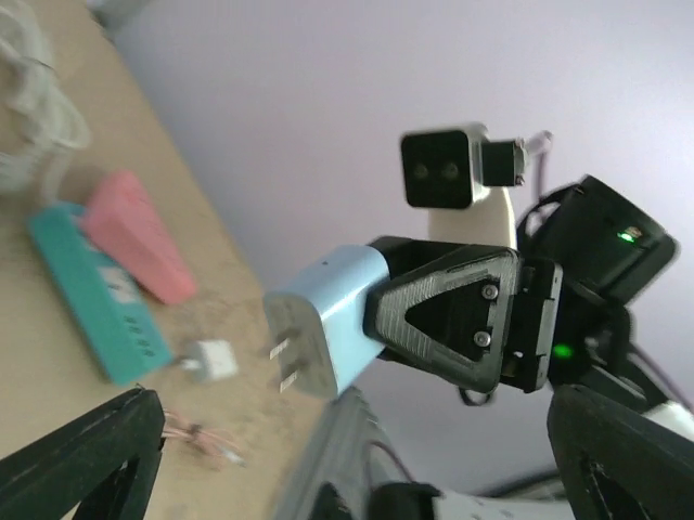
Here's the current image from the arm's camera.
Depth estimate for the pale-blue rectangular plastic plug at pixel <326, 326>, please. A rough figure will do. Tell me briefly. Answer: The depth of the pale-blue rectangular plastic plug at pixel <326, 326> is 14 centimeters.
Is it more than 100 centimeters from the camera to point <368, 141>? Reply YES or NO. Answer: NO
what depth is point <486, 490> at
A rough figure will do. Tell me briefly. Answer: The depth of point <486, 490> is 75 centimeters.
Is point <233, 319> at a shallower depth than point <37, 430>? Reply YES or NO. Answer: NO
